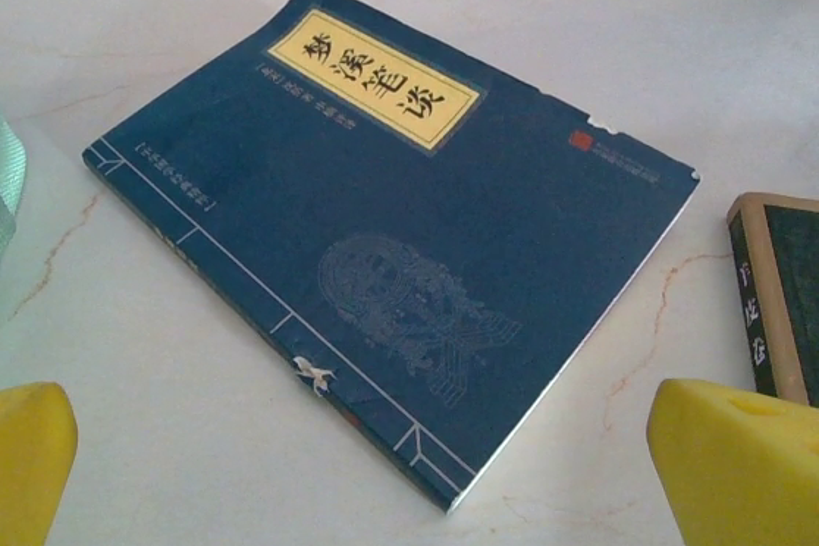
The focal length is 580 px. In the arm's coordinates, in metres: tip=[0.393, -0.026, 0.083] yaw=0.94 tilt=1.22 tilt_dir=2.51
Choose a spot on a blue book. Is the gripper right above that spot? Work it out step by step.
Blue book: pixel (395, 228)
Where the gripper would land: (365, 530)
Offset right in the image ≈ 0.011 m
Offset up in the image ≈ 0.086 m
Image right, in the arm's axes = (cos(yaw), sin(yaw)) = (cos(0.94), sin(0.94)) = (0.590, 0.808)
Image up, in the arm's axes = (-sin(yaw), cos(yaw)) = (-0.808, 0.590)
Move = offset right * image right + offset up * image up = 0.011 * (0.590, 0.808) + 0.086 * (-0.808, 0.590) = (-0.063, 0.060) m
Target = tip + move = (0.393, -0.026) + (-0.063, 0.060) = (0.330, 0.034) m
Distance to move = sqrt((-0.063)^2 + 0.060^2) = 0.087 m
Lined up (within 0.02 m)? 0.087 >= 0.02, so no
